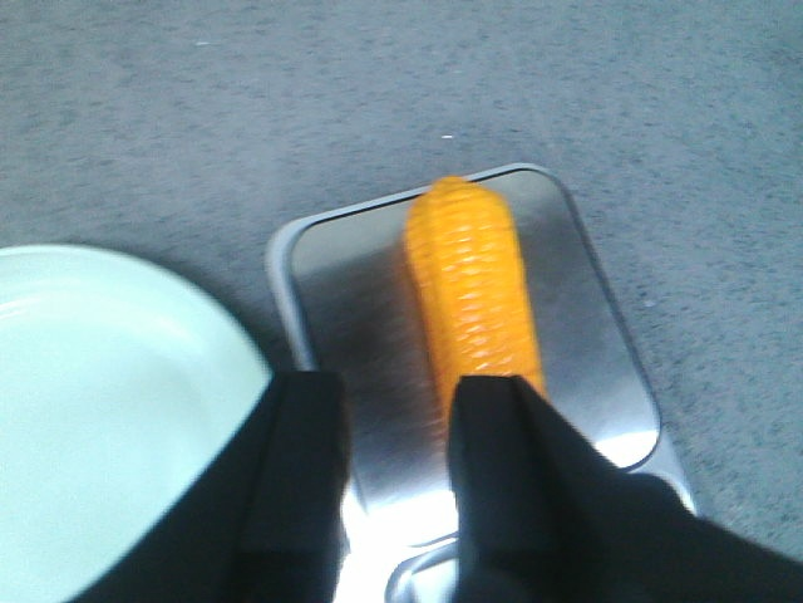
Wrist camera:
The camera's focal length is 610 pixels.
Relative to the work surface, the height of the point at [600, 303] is 4 centimeters.
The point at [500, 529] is 21 centimeters above the work surface.
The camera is 29 centimeters above the work surface.
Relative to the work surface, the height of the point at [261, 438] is 19 centimeters.
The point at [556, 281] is 4 centimeters above the work surface.
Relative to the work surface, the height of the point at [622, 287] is 0 centimeters.
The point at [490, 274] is 7 centimeters above the work surface.
